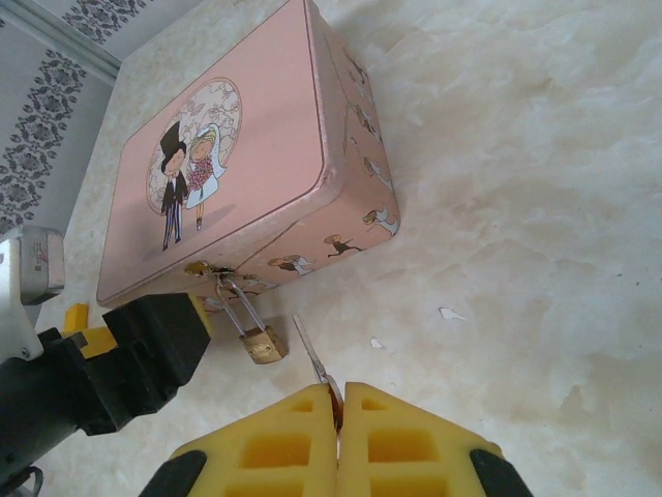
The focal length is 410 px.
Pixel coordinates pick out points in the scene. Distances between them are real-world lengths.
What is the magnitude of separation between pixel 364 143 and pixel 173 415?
11.44 inches

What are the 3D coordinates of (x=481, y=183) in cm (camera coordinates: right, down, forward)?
(9.5, -4.4, 25.6)

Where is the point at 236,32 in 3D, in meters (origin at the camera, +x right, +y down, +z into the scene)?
(-0.124, -0.287, 0.526)

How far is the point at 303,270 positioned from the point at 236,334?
0.298 ft

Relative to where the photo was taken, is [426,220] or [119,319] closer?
[119,319]

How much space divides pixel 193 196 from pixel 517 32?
0.252m

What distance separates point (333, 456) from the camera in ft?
0.207

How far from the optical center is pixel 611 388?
186mm

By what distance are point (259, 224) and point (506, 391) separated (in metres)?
0.165

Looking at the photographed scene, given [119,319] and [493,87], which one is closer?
[119,319]

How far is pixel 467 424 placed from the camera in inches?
8.59

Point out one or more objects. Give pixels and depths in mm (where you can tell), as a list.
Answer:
- tin (233, 155): 279 mm
- key (310, 350)
- padlock (266, 345): 302 mm

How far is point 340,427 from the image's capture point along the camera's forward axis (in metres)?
0.072

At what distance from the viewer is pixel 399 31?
344 mm

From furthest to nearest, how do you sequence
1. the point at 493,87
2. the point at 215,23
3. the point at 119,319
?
the point at 215,23 → the point at 493,87 → the point at 119,319

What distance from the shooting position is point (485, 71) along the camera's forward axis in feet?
0.918

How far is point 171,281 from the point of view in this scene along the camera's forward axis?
0.296m

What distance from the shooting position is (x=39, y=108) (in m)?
0.720
